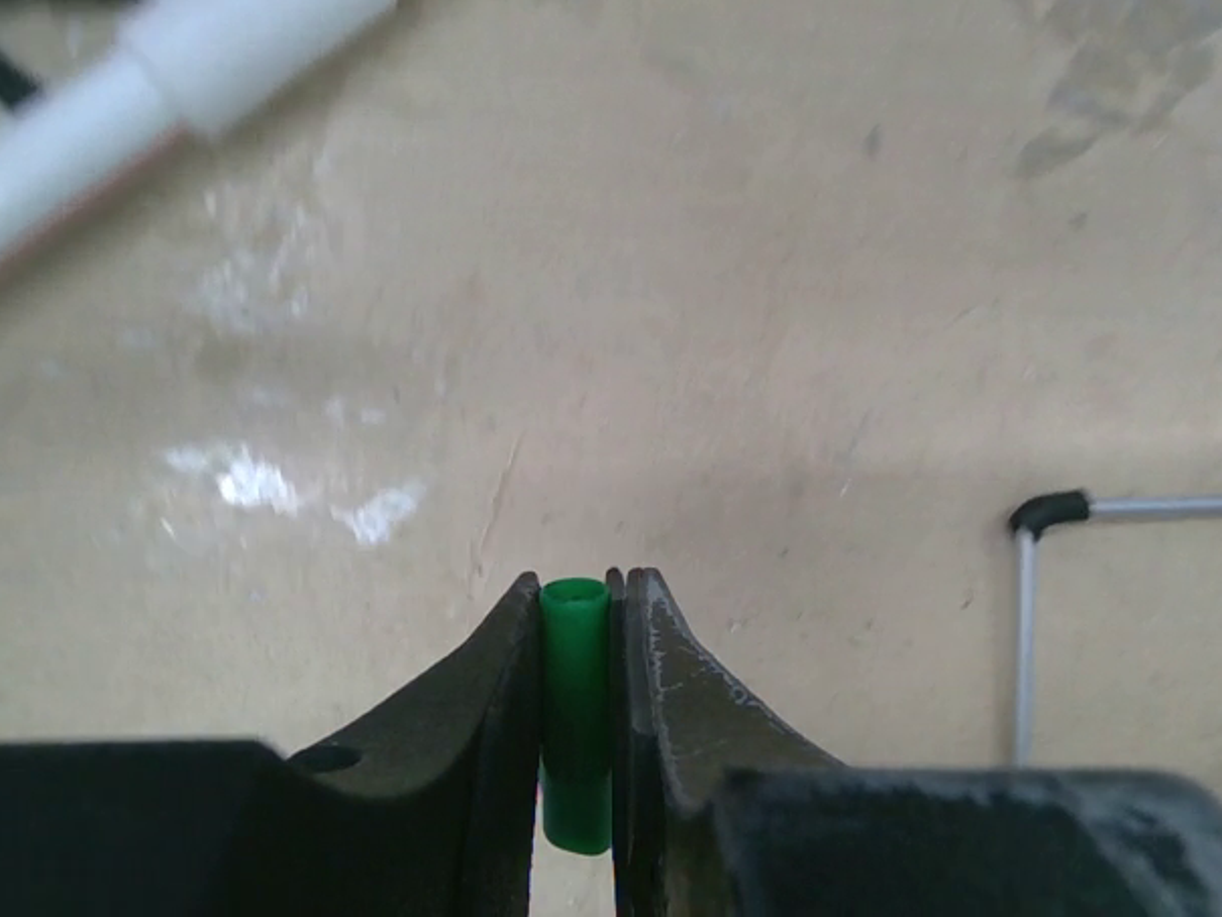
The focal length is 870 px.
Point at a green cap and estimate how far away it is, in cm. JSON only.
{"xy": [576, 716], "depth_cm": 12.7}
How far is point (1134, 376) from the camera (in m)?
0.29
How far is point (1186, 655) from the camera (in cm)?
29.3
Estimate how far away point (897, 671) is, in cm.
27.3
